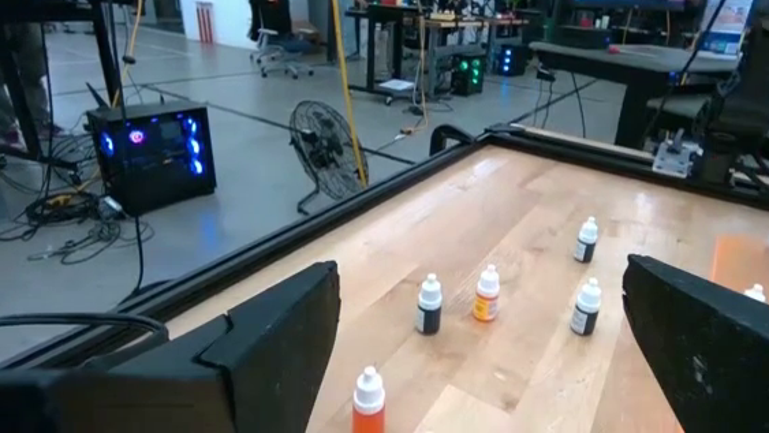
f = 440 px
At a constant speed, which of the tiny white-topped bottle located at (588, 236) or the orange bottle located at (369, 398) would the camera reach later if heading straight for it?
=> The tiny white-topped bottle.
If the image were rotated by 180 degrees, would the small food coloring bottle located at (486, 284) lie to the left or right of the orange bottle located at (369, 398)?
=> Left.
Copying the photo's arrangement of the orange bottle located at (369, 398) and the small food coloring bottle located at (486, 284) onto a shelf, which side would the orange bottle located at (369, 398) occupy, right or left?
=> Left.
After exchanging the positions of the tiny white-topped bottle located at (588, 236) and the orange bottle located at (369, 398), would the camera see the orange bottle located at (369, 398) as the more distant of the two?
=> Yes.
If one sentence says the tiny white-capped bottle located at (588, 305) is not left of centre and another says the tiny white-capped bottle located at (588, 305) is not right of centre, which sentence is correct, the first or the second?
=> The first.
